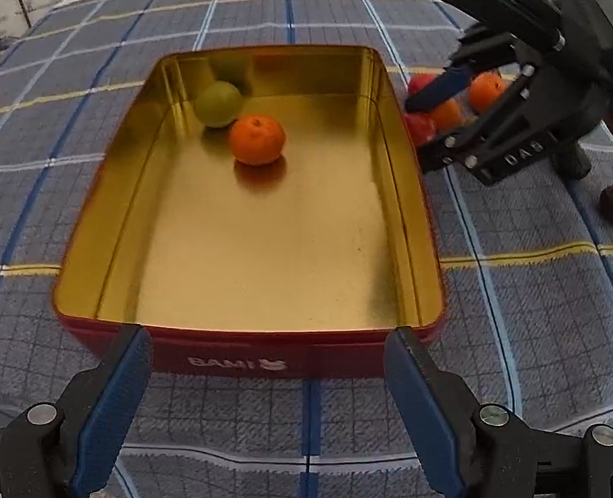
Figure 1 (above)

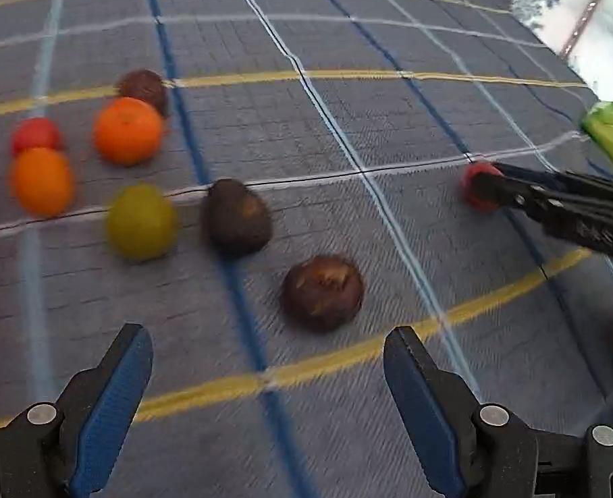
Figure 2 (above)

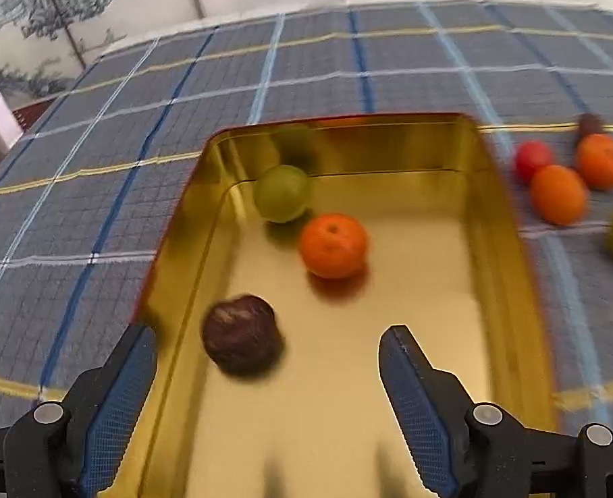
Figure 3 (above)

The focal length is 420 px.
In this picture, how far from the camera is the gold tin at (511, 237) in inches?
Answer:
7.4 in, roughly.
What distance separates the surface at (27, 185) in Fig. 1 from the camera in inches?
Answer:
Somewhere near 11.0 in.
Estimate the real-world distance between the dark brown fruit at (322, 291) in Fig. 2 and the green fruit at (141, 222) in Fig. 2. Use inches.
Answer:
Approximately 3.6 in.
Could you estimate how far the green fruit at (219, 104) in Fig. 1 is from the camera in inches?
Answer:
Looks like 11.4 in.
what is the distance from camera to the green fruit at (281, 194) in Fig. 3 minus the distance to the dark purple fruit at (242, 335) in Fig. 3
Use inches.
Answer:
2.2 in, approximately.
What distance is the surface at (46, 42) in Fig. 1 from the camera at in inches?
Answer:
About 17.9 in from the camera.
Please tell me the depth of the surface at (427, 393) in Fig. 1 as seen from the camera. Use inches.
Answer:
Estimated at 3.4 in.
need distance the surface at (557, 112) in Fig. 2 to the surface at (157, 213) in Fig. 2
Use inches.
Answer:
I'd say 18.8 in.
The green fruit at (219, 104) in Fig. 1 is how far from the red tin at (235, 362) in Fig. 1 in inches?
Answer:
The distance is about 7.7 in.
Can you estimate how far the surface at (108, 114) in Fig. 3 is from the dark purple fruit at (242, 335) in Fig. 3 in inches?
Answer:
My estimate is 14.6 in.
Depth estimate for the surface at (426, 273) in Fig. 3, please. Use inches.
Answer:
Estimated at 9.1 in.
